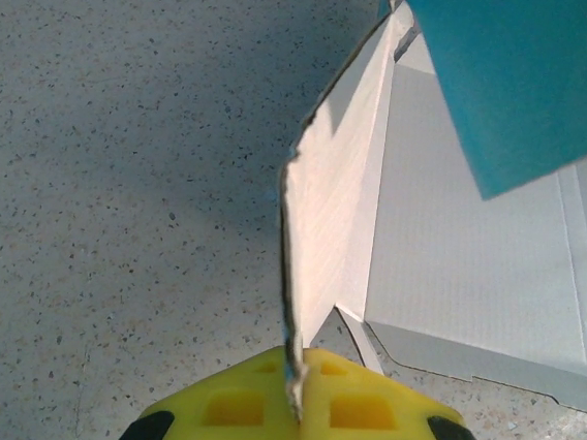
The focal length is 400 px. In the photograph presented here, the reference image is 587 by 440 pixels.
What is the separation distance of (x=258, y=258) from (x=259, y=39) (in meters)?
0.169

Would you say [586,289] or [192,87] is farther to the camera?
[192,87]

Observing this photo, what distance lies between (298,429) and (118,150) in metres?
0.252

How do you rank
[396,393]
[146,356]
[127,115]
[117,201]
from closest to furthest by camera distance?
[396,393]
[146,356]
[117,201]
[127,115]

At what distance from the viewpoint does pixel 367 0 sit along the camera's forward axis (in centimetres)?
31.9

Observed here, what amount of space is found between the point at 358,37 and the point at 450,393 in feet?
0.827

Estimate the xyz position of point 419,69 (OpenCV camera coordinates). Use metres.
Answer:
(0.092, -0.110, 0.293)

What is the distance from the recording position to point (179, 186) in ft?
0.857

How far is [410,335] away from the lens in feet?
0.759

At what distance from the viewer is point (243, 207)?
25.8 cm

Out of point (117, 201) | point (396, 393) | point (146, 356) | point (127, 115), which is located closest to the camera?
point (396, 393)

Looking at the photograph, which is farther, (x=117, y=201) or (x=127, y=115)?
(x=127, y=115)

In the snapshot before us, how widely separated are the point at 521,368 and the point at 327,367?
0.658ft

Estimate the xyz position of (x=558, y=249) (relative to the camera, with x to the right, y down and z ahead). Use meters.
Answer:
(0.168, 0.019, 0.252)

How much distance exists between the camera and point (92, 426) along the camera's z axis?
0.214 metres

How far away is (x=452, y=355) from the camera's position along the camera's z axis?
22.9cm

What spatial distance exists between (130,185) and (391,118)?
7.09 inches

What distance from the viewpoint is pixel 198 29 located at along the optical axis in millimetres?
304

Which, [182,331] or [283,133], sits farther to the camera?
[283,133]

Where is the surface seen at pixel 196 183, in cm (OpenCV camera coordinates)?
(-6.3, -2.4, 26.3)

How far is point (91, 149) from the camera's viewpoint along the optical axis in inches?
10.58

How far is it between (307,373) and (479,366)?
0.191 m

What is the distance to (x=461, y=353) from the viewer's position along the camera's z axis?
229 millimetres
